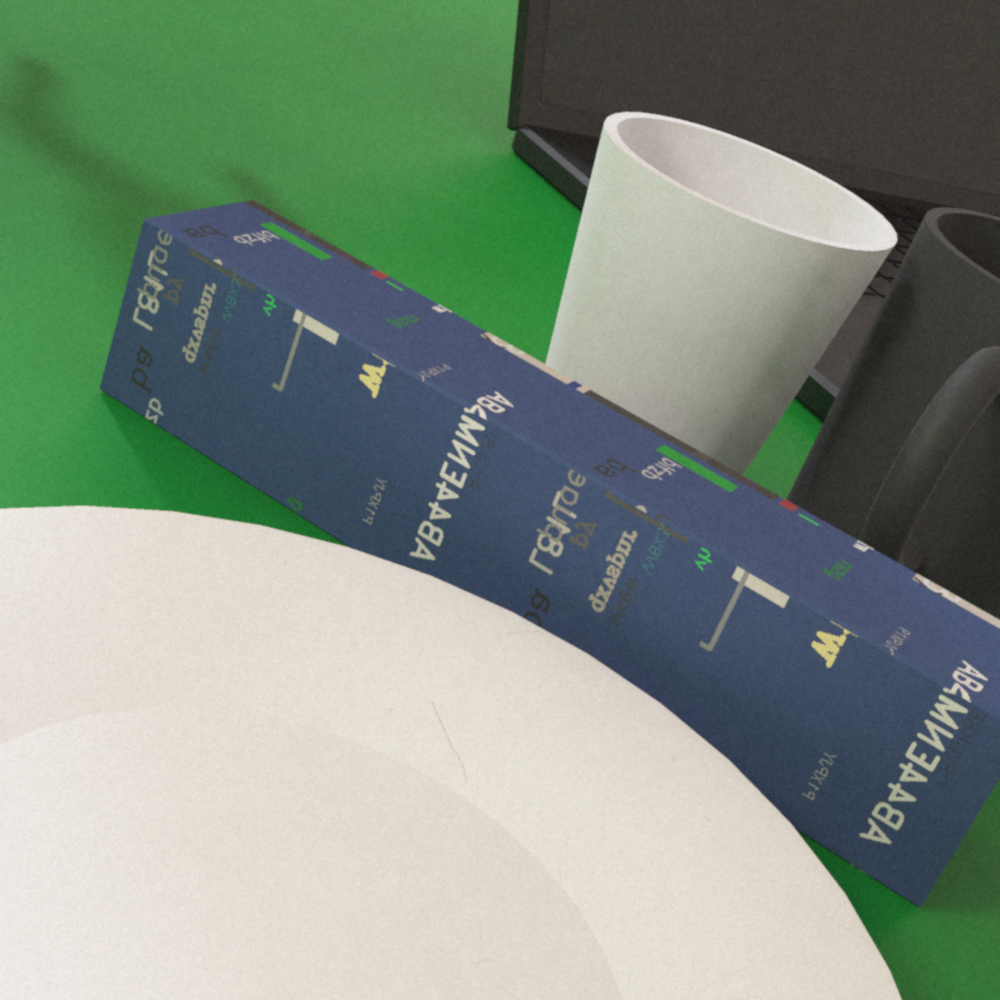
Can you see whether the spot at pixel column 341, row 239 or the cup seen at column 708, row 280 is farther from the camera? the spot at pixel column 341, row 239
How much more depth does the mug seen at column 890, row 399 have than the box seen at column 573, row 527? roughly 6.9 centimetres
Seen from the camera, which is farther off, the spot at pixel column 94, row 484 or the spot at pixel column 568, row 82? the spot at pixel column 568, row 82
